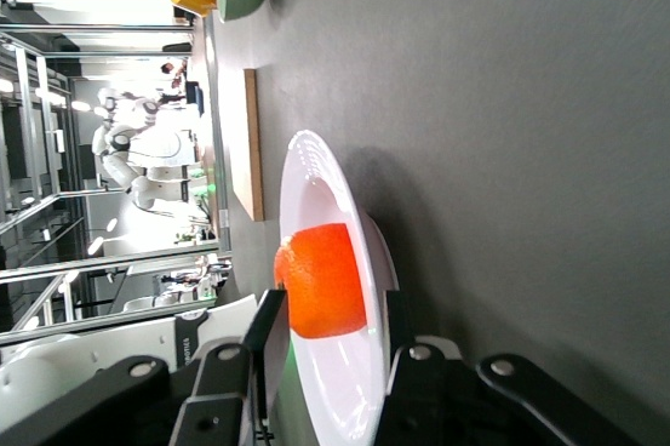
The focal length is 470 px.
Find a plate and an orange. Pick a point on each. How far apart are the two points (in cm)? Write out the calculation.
Plate: at (342, 369), depth ≈ 32.7 cm
Orange: at (315, 264), depth ≈ 25.2 cm
Gap in the image plane ≈ 9.1 cm
Depth gap = 32.7 - 25.2 = 7.5 cm
Straight-line distance = √(gap in the image plane² + depth gap²) = √(9.1² + 7.5²) = 11.8 cm
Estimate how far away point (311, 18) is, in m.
0.392
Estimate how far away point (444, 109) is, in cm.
20.5
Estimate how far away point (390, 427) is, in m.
0.085
